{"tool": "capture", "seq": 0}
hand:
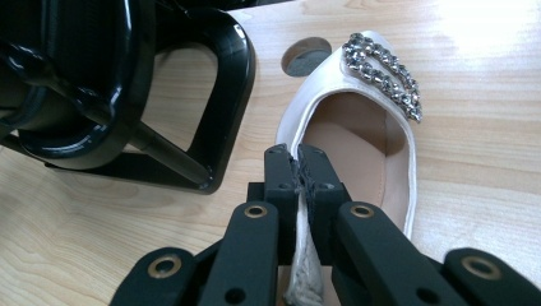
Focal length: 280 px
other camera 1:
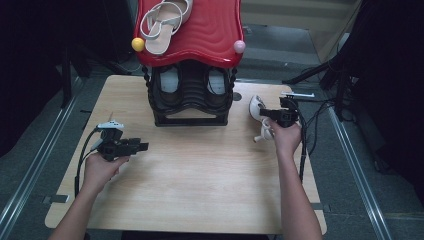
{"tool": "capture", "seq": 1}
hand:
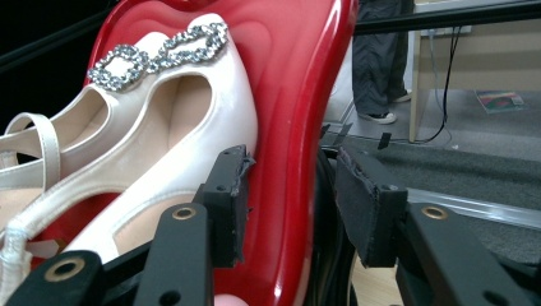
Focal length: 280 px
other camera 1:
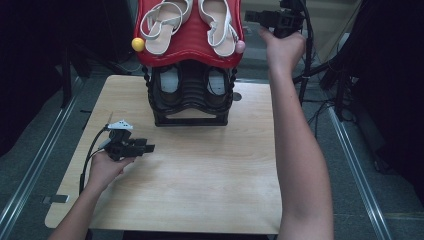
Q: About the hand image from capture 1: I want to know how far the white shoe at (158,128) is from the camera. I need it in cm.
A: roughly 19.2 cm
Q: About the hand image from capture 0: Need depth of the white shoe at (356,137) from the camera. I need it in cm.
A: roughly 17.6 cm
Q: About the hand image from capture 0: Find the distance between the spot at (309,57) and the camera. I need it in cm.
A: roughly 27.5 cm
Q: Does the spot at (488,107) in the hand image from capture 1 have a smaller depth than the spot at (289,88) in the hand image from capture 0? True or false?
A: false
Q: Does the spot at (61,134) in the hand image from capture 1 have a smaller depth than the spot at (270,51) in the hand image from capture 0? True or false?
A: true
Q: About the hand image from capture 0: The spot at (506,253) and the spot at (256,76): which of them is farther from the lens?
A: the spot at (256,76)
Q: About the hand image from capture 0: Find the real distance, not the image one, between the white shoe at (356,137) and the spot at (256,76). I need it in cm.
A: roughly 14.2 cm
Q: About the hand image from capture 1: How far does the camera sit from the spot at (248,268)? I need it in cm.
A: roughly 15.3 cm
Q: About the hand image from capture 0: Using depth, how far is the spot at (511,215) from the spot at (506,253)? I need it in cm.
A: roughly 2.1 cm
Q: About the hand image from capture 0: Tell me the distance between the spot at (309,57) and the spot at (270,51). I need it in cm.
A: roughly 4.3 cm
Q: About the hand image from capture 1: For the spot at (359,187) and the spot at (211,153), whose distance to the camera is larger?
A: the spot at (211,153)
